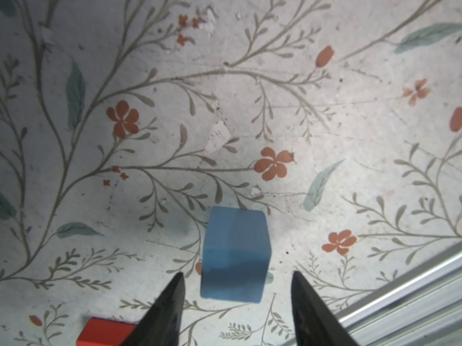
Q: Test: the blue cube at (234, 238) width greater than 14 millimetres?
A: yes
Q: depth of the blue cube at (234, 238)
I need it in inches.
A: about 3.5 inches
